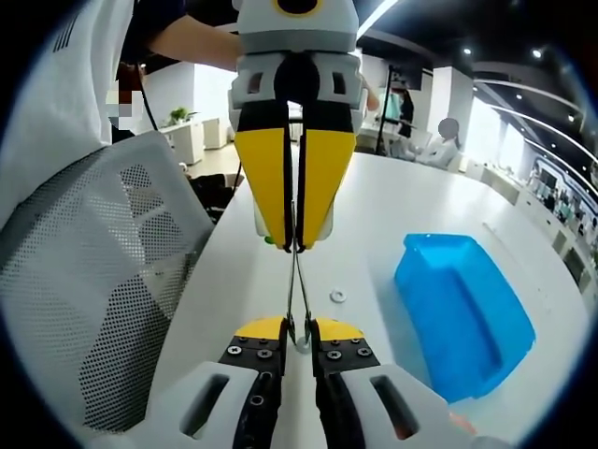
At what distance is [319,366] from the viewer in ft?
0.216

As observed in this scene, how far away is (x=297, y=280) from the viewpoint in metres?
0.193

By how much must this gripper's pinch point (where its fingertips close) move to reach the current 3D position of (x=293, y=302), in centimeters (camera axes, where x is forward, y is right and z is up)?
(4.5, -1.1, -0.5)

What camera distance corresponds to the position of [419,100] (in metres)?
2.948

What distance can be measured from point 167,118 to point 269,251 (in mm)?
4028

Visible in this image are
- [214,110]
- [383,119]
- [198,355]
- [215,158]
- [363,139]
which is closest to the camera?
[198,355]

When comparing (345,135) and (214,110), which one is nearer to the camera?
(345,135)

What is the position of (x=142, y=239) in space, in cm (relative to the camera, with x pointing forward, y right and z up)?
(16.7, -17.6, -1.2)

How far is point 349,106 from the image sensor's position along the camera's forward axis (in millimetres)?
80

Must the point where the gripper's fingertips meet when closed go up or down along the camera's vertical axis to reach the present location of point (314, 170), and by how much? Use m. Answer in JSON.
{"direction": "up", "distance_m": 0.084}

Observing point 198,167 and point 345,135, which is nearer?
point 345,135

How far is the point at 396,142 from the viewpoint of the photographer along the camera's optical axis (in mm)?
1953

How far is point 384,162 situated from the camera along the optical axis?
62.5cm

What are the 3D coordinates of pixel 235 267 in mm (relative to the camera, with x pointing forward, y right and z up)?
(199, -69, -42)

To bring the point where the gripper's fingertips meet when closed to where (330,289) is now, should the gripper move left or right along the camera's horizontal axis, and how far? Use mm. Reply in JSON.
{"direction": "right", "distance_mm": 24}

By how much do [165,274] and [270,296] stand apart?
126 millimetres

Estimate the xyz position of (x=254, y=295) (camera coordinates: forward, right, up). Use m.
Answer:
(0.174, -0.043, -0.062)

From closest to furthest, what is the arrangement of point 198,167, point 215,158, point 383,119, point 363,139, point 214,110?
point 383,119, point 363,139, point 198,167, point 215,158, point 214,110

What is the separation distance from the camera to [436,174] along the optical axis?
0.622 metres

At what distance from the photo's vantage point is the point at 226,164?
2.787m

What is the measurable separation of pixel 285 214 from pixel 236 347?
60 millimetres

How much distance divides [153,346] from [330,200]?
0.659ft

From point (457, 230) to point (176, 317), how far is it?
44.8 cm

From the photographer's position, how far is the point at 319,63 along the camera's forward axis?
0.090m

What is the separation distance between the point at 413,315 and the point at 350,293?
0.068 metres

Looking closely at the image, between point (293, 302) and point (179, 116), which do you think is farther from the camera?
point (179, 116)

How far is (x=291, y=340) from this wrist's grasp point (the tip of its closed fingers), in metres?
0.033
